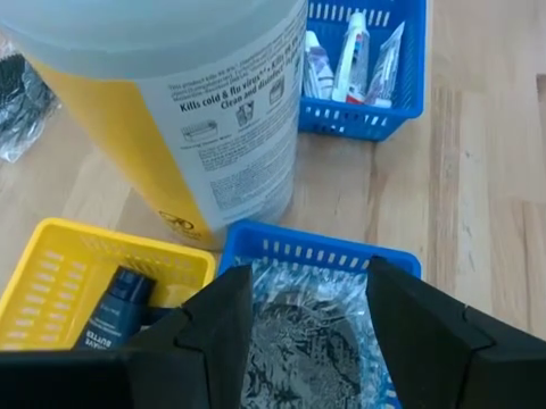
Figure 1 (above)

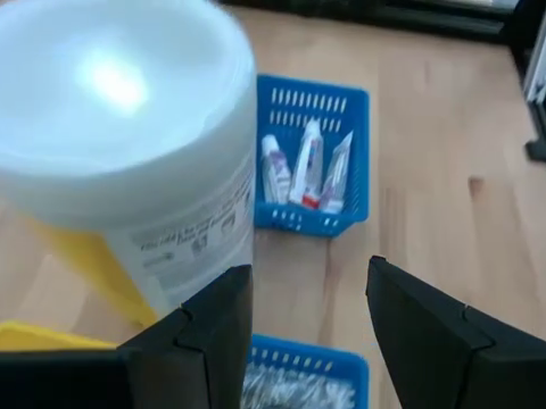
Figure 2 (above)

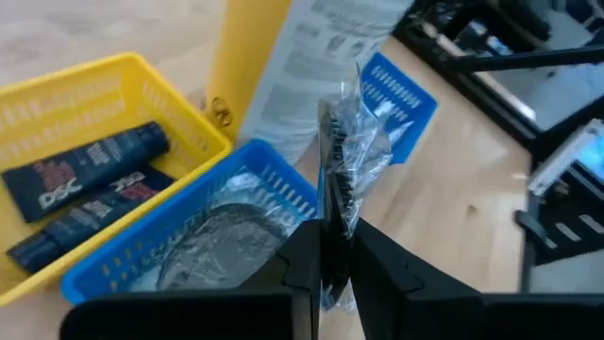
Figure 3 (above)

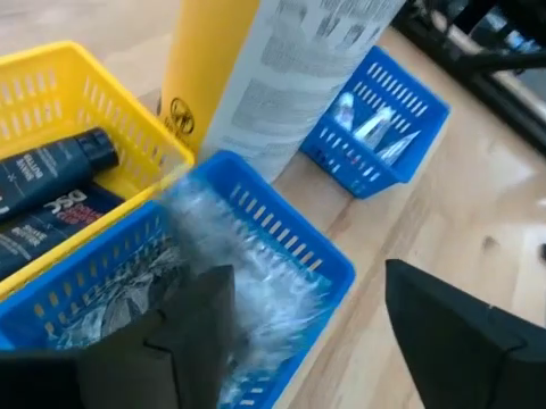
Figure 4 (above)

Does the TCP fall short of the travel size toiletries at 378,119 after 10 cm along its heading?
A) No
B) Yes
B
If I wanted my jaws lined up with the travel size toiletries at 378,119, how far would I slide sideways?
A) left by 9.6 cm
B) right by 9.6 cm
B
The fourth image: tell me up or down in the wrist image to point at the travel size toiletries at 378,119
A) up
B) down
A
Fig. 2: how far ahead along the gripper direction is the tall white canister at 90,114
1.8 cm
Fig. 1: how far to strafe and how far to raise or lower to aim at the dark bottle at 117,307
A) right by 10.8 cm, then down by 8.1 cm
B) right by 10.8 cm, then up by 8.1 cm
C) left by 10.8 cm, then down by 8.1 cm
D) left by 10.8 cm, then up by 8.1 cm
C
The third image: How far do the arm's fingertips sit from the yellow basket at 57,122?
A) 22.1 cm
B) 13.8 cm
A
